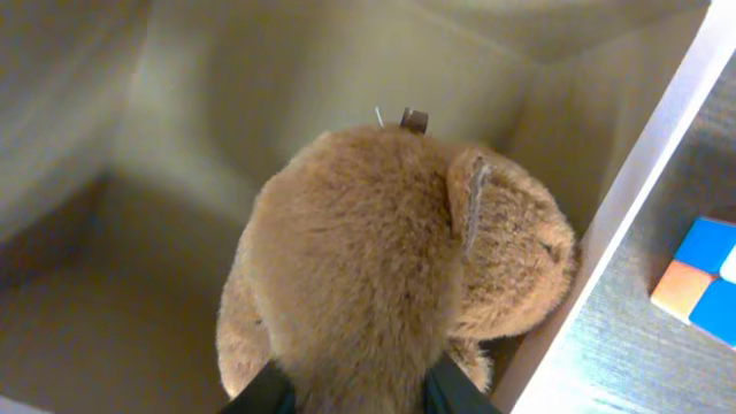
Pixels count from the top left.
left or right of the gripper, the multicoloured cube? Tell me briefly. Right.
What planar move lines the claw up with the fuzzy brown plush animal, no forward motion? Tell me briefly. Move the gripper 0.8 cm right and 3.0 cm up.
